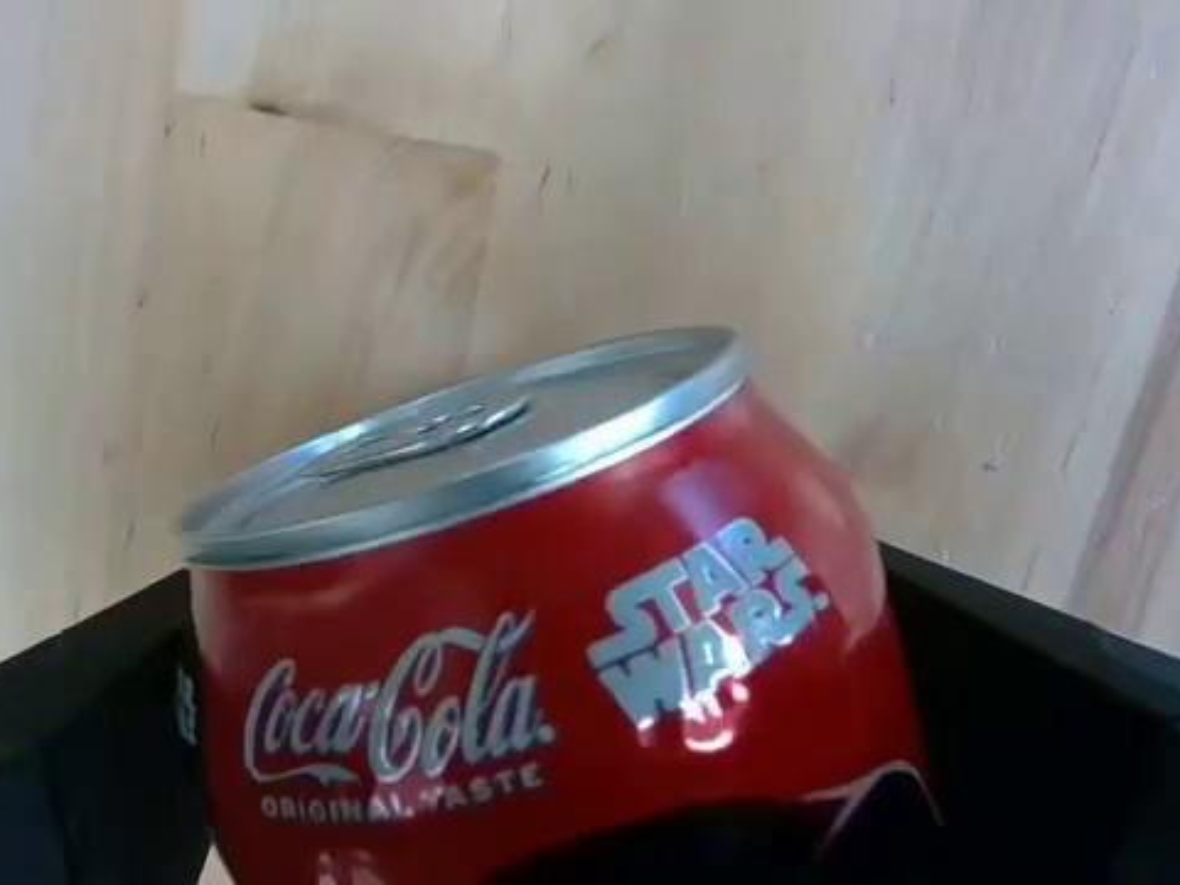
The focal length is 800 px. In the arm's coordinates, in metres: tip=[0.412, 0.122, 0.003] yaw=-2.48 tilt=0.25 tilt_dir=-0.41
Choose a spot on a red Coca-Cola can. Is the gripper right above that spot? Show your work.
Red Coca-Cola can: at (546, 615)
Where the gripper would land: (576, 572)
Gap right in the picture: about -0.001 m
Gap up in the picture: about 0.011 m, ignoring height (the point only appears below the landing spot because of the viewpoint)
Picture right, in the arm's axes = (cos(yaw), sin(yaw)) = (cos(-2.48), sin(-2.48)) = (-0.789, -0.614)
Picture up, in the arm's axes = (-sin(yaw), cos(yaw)) = (0.614, -0.789)
Move = gap right * picture right + gap up * picture up = -0.001 * (-0.789, -0.614) + 0.011 * (0.614, -0.789) = (0.008, -0.008) m
New position = tip + move = (0.412, 0.122) + (0.008, -0.008) = (0.420, 0.114) m
Length of the move = sqrt(0.008^2 + (-0.008)^2) = 0.011 m
Lined up (within 0.02 m)? 0.011 < 0.02, so yes
